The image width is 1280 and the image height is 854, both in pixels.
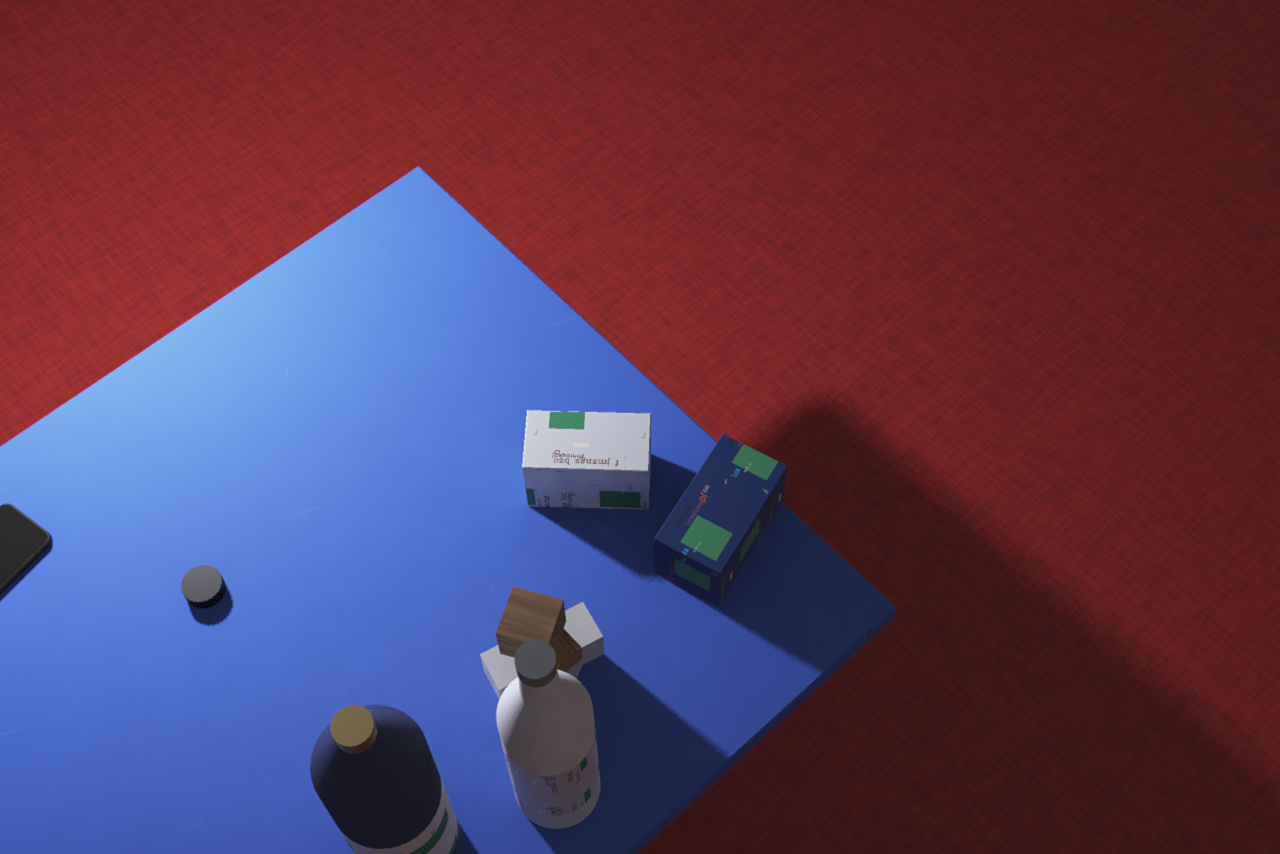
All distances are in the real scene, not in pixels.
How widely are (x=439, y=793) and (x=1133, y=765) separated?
114.3cm

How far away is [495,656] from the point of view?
1337 millimetres

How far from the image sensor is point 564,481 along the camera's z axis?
1463mm

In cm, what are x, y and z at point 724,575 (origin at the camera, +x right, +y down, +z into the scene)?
(7.7, 13.6, 141.2)

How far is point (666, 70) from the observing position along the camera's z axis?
8.596 feet

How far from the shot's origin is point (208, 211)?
8.120ft

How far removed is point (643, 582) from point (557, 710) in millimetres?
319

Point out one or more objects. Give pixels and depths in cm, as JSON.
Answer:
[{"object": "block", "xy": [530, 620], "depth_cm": 127.7}, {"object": "bottle", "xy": [383, 784], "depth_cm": 110.8}]

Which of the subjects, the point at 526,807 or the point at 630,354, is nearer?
the point at 526,807

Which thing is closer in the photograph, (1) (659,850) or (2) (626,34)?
(1) (659,850)

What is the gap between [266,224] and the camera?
2461 millimetres

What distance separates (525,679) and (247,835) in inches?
15.62

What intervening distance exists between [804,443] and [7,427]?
3.842ft

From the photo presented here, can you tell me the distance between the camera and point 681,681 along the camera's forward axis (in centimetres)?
141.8

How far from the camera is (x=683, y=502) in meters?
1.43

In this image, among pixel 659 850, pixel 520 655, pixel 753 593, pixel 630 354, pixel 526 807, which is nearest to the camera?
pixel 520 655

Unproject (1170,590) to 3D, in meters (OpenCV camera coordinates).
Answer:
(0.731, 0.225, 2.130)

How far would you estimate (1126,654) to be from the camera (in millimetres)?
2083
